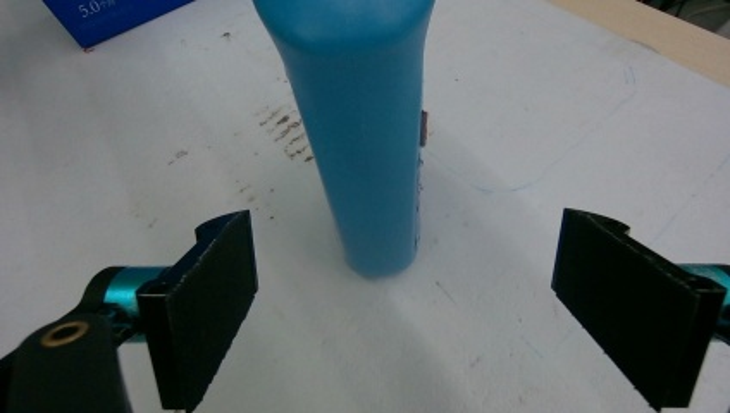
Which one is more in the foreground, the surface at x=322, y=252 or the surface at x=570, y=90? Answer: the surface at x=322, y=252
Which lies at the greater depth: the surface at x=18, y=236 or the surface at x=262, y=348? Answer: the surface at x=18, y=236
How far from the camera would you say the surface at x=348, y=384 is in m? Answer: 0.19 metres
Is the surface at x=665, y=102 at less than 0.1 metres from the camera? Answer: no
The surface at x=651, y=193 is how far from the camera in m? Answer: 0.23 metres
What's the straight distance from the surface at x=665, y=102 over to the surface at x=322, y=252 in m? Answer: 0.27 metres
